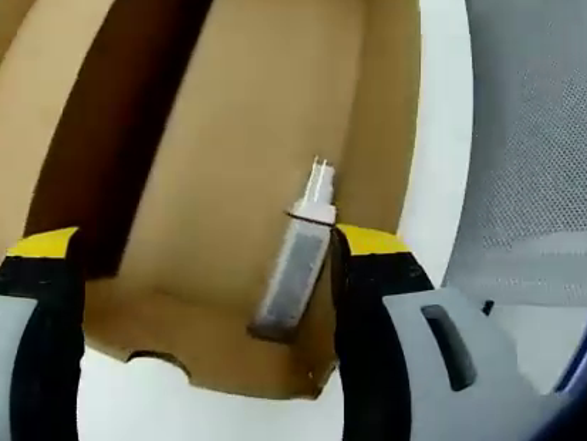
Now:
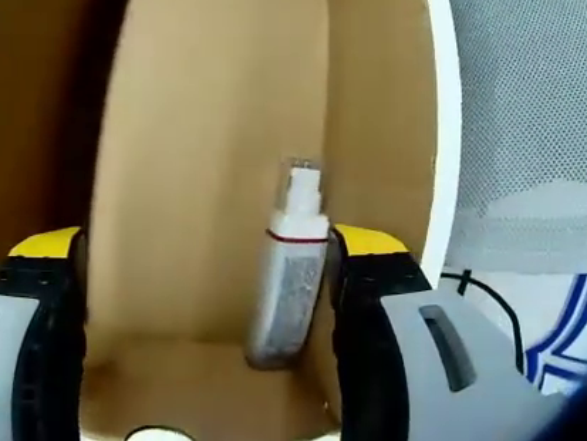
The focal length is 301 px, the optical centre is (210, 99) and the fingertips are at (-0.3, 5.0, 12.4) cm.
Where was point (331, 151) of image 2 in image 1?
[347, 158]
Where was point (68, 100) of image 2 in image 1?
[146, 94]
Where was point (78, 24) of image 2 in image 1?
[163, 36]
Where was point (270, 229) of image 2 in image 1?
[288, 210]
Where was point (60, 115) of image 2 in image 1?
[138, 104]
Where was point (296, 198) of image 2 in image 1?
[313, 188]
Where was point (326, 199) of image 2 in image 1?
[336, 193]
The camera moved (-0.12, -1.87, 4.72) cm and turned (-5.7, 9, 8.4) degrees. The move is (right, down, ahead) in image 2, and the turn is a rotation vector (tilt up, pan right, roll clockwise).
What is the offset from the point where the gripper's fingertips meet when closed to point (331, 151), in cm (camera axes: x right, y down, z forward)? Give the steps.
Same point in image 1: (347, 158)
Lens distortion: significant, but it mostly cancels in the depth
With the camera's turn undone = (347, 158) rotated by (5.7, -9, -8.4) degrees = (297, 109)
Parallax in y = 109 - 151 = -42 px
Pixels from centre = 109 - 99 = 10 px
Depth = (focal length * move down - pixels from centre * move ahead) / parallax = (301 * (-1.87) - 10 * 4.72) / (-42) = (-562.87 - 47.2) / (-42) = -610.07 / (-42) = 14.5 cm
Right of the camera: about 6.3 cm
Down from the camera: about 2.7 cm
Offset = (right, down, depth) - fingertips = (6.3, 2.7, 14.5) - (-0.3, 5.0, 12.4) = (6.6, -2.3, 2.1) cm
Between the fingers? no
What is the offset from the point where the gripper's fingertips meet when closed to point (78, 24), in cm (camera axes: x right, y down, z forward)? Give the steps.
Same point in image 1: (163, 36)
Lens distortion: too large to triangulate
Depth: about 14.4 cm
Right of the camera: about -6.9 cm
Down from the camera: about -3.9 cm
Offset = (right, down, depth) - fingertips = (-6.9, -3.9, 14.4) - (-0.3, 5.0, 12.4) = (-6.6, -8.9, 2.0) cm
Between the fingers? no
